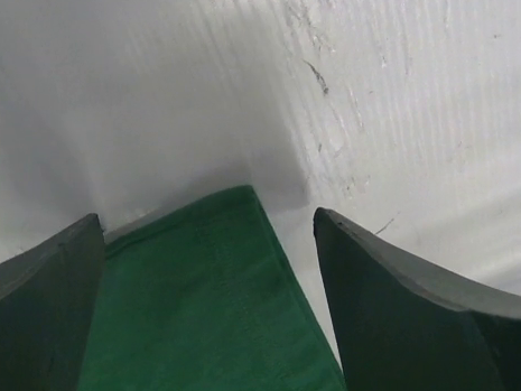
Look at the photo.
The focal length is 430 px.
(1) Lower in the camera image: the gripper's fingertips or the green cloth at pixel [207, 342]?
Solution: the green cloth at pixel [207, 342]
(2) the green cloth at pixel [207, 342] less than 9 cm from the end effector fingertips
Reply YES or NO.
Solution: YES
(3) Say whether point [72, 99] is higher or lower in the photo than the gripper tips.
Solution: higher
